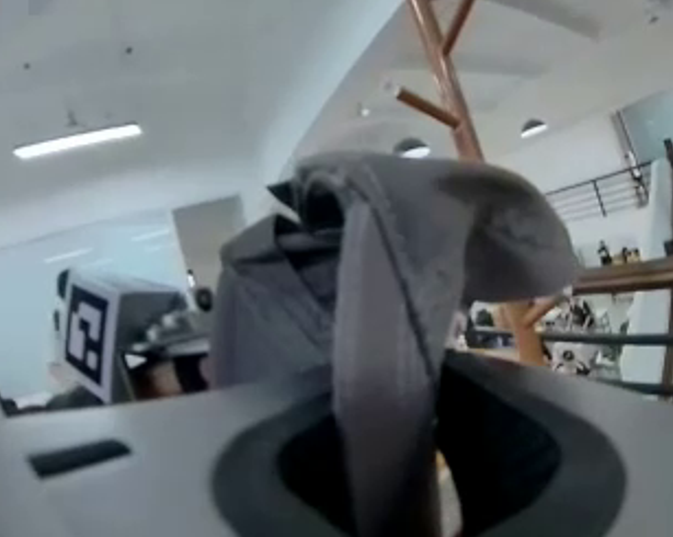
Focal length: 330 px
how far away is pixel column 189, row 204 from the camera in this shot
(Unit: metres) 4.278
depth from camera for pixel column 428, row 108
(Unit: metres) 0.351
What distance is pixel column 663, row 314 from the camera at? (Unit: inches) 102.2
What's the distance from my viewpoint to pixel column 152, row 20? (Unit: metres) 2.404
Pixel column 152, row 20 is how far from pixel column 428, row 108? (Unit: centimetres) 335.0
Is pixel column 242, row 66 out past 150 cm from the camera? Yep.
